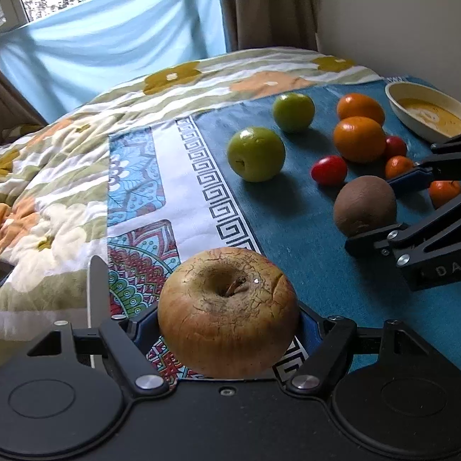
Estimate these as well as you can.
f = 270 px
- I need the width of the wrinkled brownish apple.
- 6.2 cm
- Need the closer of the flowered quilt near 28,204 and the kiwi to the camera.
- the kiwi
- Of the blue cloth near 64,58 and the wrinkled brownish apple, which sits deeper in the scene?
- the blue cloth
